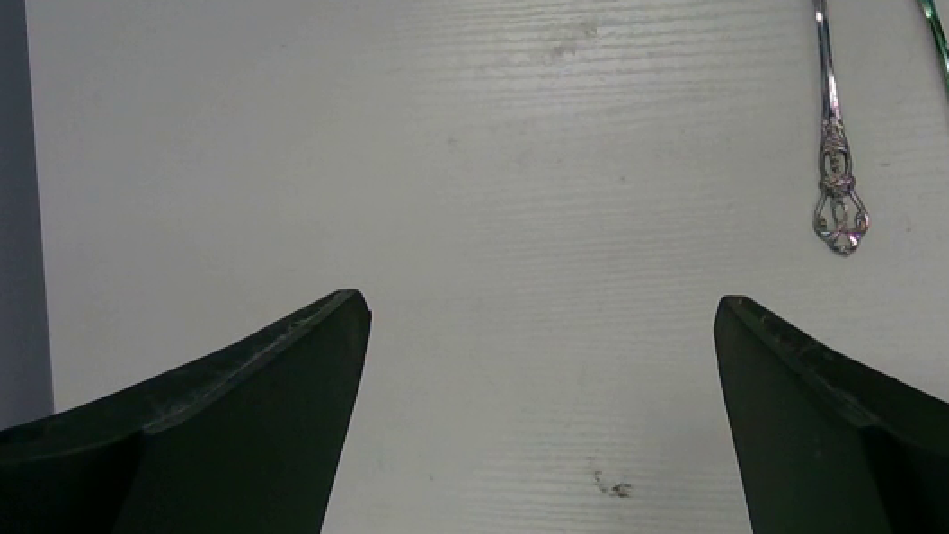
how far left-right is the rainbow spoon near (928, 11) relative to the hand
right by 14.1 cm

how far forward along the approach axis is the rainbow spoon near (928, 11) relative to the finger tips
14.8 cm

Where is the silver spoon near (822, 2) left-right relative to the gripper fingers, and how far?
right by 10.4 cm

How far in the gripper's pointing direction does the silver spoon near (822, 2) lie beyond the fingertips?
15.8 cm

